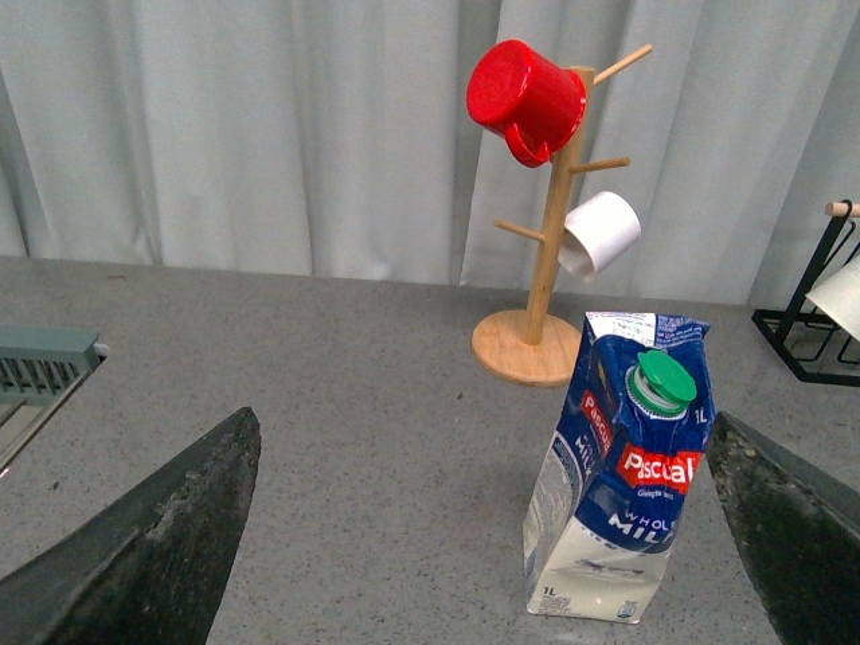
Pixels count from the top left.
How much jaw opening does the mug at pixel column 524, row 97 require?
~94 millimeters
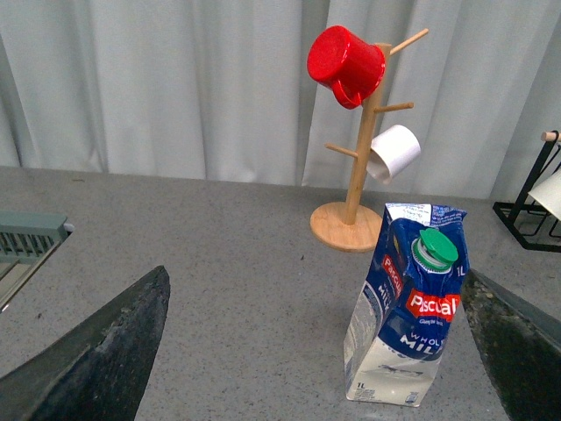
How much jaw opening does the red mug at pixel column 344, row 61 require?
~95 millimeters
